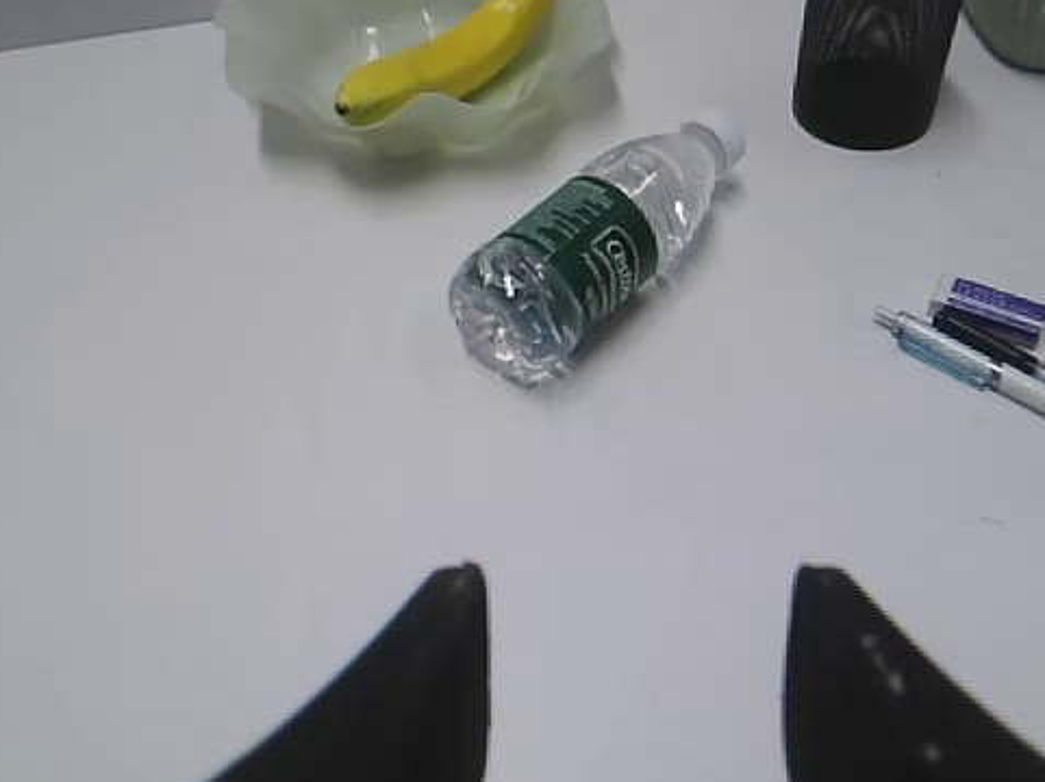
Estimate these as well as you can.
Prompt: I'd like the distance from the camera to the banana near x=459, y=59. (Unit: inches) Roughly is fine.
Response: Around 23 in.

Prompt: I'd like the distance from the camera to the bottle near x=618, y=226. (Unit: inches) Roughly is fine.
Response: Around 18 in.

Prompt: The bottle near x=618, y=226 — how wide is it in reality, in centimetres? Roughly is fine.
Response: Around 6 cm.

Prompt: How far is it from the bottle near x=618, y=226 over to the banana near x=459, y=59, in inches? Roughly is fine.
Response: Around 7 in.

